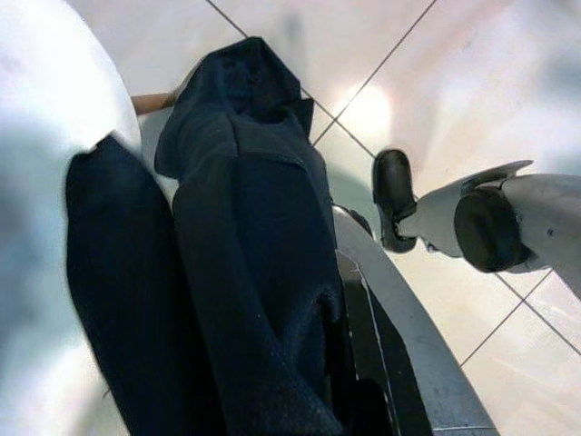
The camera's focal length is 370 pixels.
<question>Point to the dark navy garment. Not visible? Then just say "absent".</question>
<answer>(226, 227)</answer>
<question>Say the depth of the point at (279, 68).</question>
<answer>60.5 centimetres</answer>
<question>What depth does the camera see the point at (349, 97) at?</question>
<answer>65.2 centimetres</answer>
